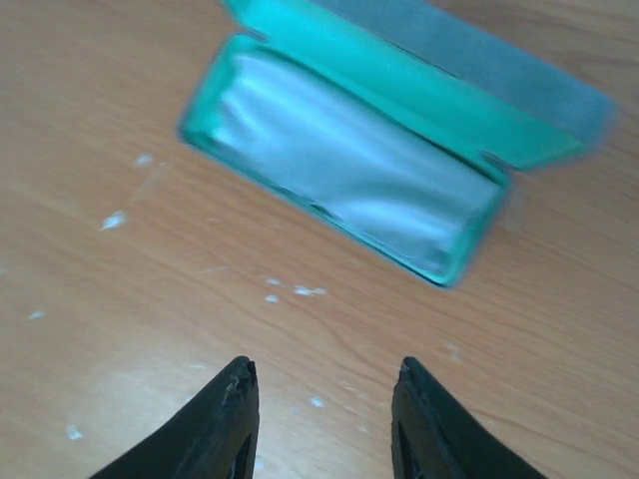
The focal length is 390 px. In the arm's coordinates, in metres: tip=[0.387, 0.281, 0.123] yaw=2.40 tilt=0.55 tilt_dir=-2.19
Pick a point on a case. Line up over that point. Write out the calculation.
Case: at (348, 170)
Going straight down, the gripper lands at: (342, 311)
Gap right in the picture ≈ 0.004 m
Gap up in the picture ≈ 0.074 m
Picture right, in the arm's axes = (cos(yaw), sin(yaw)) = (cos(2.40), sin(2.40)) = (-0.737, 0.675)
Picture up, in the arm's axes = (-sin(yaw), cos(yaw)) = (-0.675, -0.737)
Move = gap right × picture right + gap up × picture up = 0.004 × (-0.737, 0.675) + 0.074 × (-0.675, -0.737) = (-0.053, -0.052) m
Goal = tip + move = (0.387, 0.281) + (-0.053, -0.052) = (0.334, 0.229) m
Distance to move = √((-0.053)² + (-0.052)²) = 0.074 m
Lined up before moving (within 0.02 m)? 0.074 ≥ 0.02, so no
